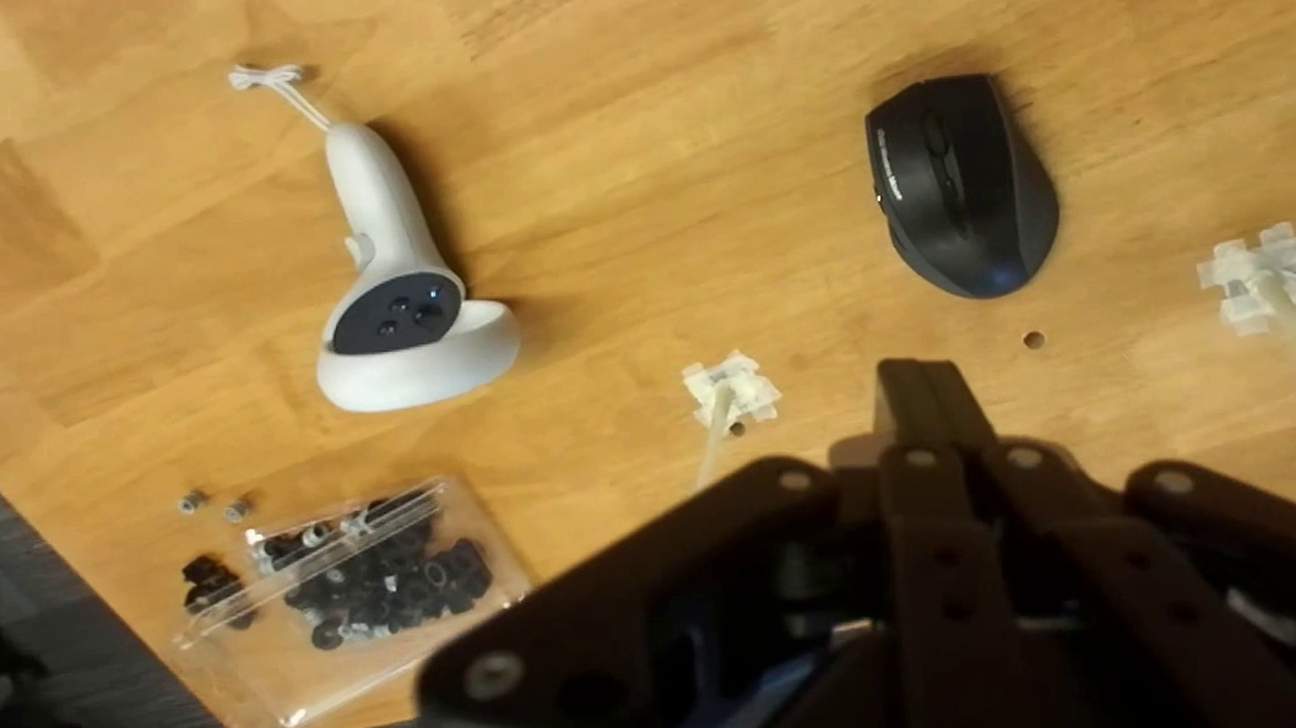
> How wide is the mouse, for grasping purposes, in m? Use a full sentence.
Measured across, the mouse comes to 0.066 metres.
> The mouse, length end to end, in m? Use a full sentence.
The longest side of the mouse is approximately 0.098 metres.
